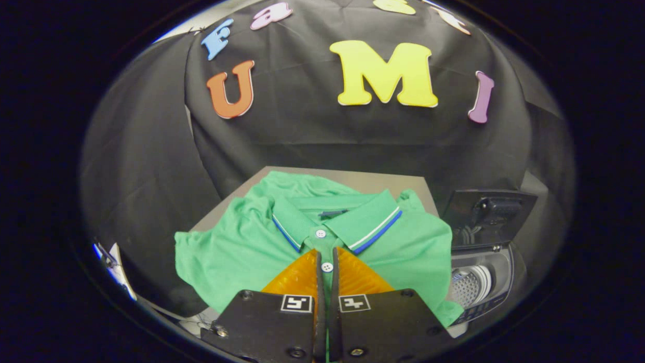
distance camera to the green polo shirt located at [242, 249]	0.164 m.
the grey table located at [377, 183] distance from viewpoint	0.313 m.
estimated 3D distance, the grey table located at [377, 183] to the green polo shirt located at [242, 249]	0.265 m.
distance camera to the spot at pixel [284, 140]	0.683 m.
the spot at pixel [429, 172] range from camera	0.641 m.
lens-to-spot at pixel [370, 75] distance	0.432 m.
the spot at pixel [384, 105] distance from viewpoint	0.502 m.
